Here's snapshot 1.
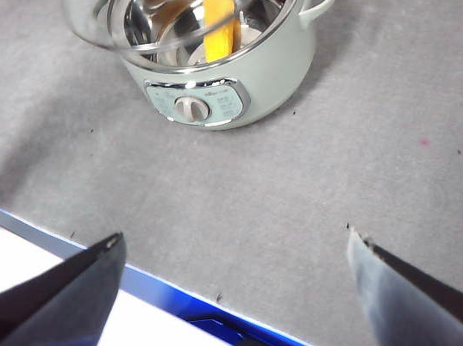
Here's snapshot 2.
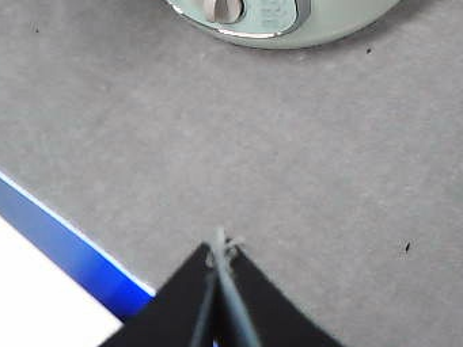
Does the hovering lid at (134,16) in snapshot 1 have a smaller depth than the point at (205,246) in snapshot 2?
No.
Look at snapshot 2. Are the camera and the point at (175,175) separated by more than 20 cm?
Yes.
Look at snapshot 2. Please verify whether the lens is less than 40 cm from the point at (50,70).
No.
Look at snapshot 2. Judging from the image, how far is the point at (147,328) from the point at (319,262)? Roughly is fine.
35 cm.
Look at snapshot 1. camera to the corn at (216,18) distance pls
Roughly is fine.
49 cm.
